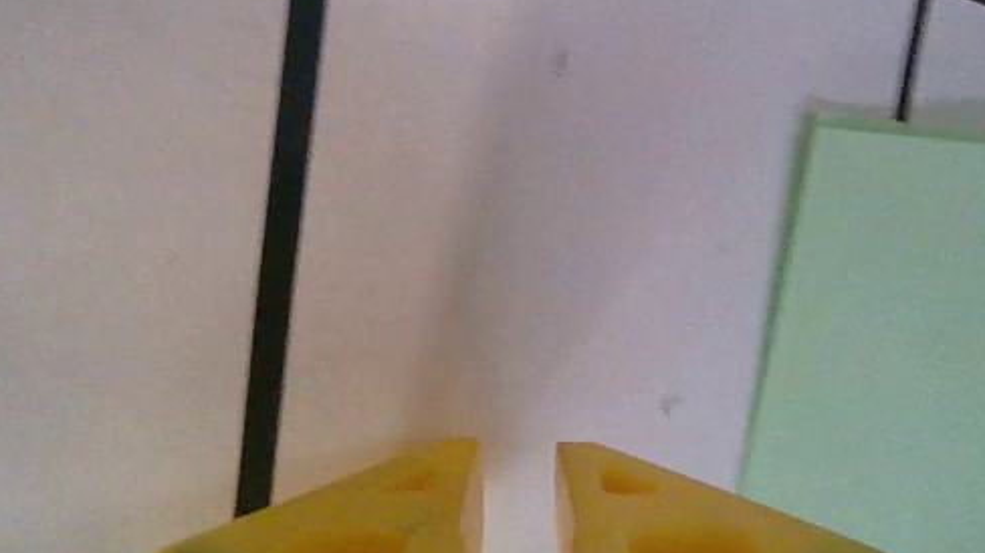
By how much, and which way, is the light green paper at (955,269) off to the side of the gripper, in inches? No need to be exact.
3 inches right.

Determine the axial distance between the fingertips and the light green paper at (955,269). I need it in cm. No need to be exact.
About 6 centimeters, forward only.

